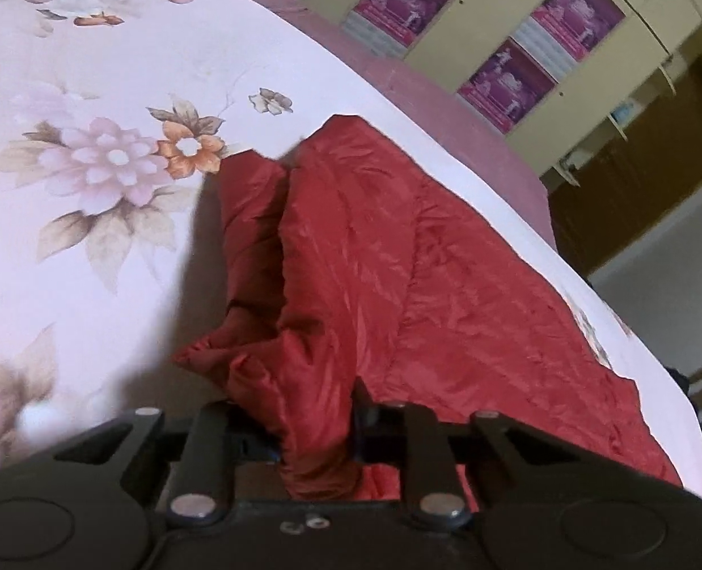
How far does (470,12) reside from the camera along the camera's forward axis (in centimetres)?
186.4

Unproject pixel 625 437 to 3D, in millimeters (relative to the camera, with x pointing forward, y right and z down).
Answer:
(328, 269, 146)

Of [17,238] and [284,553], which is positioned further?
[17,238]

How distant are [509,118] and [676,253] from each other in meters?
1.76

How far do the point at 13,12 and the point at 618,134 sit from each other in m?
3.16

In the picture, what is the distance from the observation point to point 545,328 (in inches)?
12.77

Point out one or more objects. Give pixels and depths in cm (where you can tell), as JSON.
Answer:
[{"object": "red jacket", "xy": [414, 269]}, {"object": "flowered bedspread", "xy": [17, 155], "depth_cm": 16.9}]

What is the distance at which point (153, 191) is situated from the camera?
0.717 feet

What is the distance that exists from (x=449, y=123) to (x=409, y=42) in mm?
882

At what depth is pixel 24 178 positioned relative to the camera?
0.17 meters

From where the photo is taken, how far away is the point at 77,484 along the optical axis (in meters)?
0.06

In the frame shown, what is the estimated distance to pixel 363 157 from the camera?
0.920ft

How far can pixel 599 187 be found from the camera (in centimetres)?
268.8

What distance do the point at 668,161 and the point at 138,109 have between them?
3.39 metres

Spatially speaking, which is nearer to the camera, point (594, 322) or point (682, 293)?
point (594, 322)

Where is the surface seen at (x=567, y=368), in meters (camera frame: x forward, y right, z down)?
(0.321, 0.185, 0.070)

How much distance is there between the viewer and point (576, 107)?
2.03m

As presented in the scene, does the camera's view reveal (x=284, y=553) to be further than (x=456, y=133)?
No
